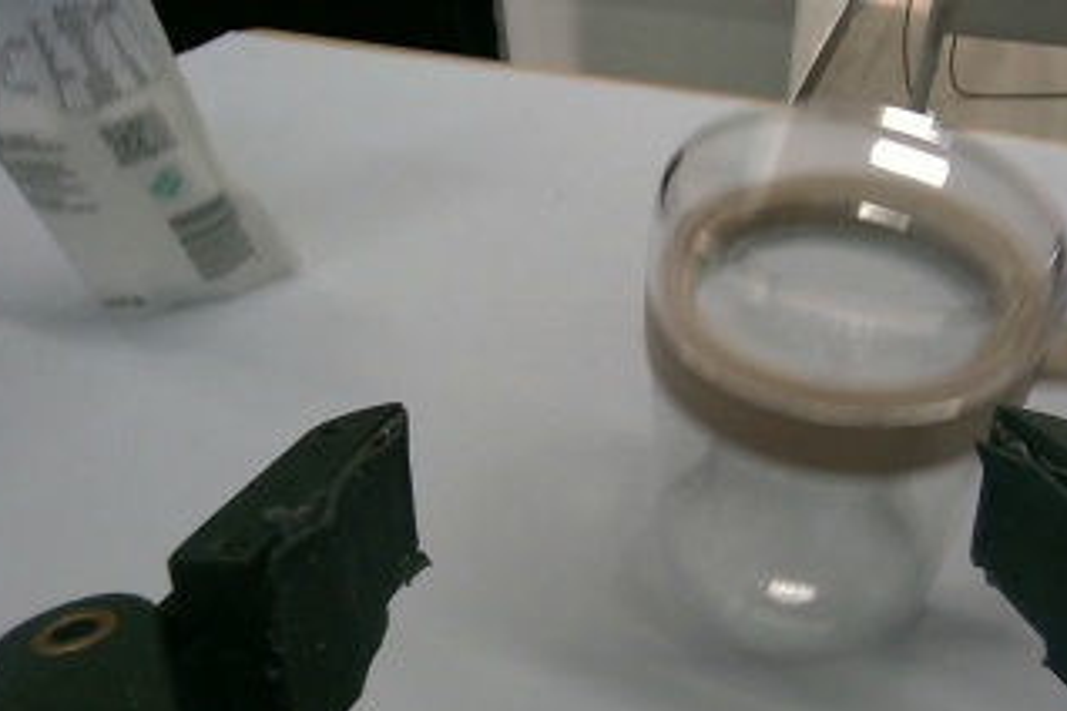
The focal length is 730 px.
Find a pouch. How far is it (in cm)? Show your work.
Pixel: (105, 152)
Edges: (18, 184), (185, 92)
Apparent size = √((185 - 18)² + (184 - 92)²) = 191 px
True size ≈ 6.7 cm
Depth = focal length · true size / apparent size = 730 · 6.7 / 191 = 25.6 cm
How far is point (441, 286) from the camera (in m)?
0.305
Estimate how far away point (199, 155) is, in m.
0.269
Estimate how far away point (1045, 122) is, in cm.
173.2
